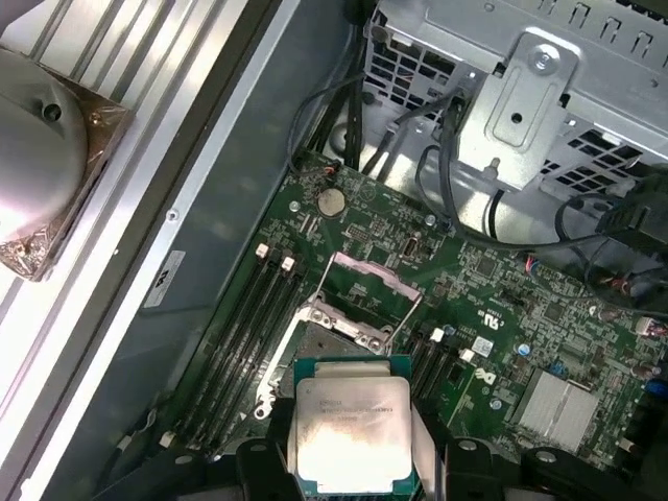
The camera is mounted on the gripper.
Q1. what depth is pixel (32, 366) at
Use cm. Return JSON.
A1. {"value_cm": 33.0}

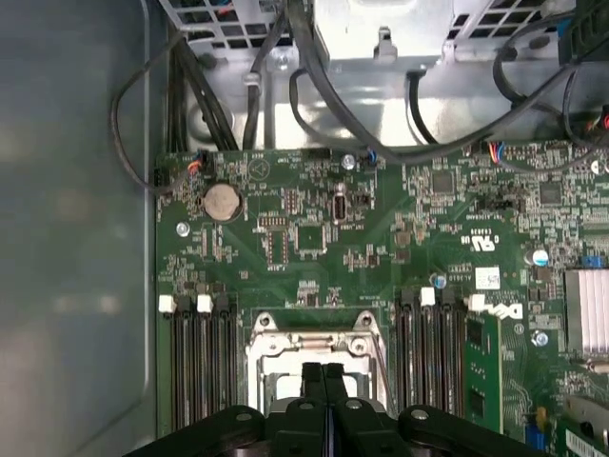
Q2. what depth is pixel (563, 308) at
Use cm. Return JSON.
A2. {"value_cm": 20.1}

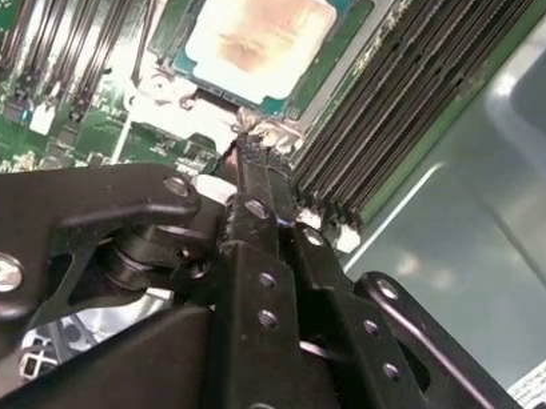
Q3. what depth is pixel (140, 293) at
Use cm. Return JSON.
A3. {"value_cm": 10.7}

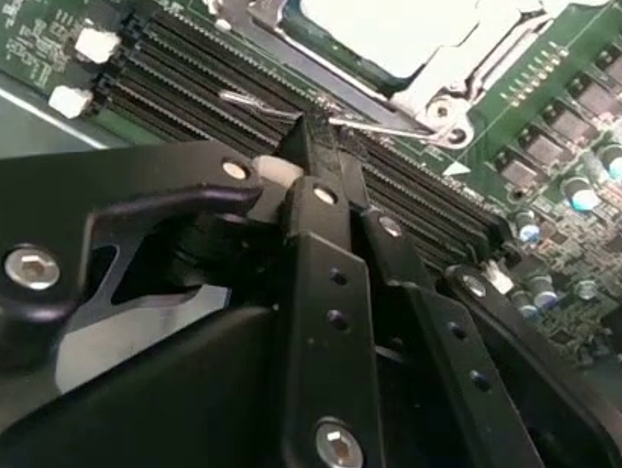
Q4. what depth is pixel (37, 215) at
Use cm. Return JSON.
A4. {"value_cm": 7.5}

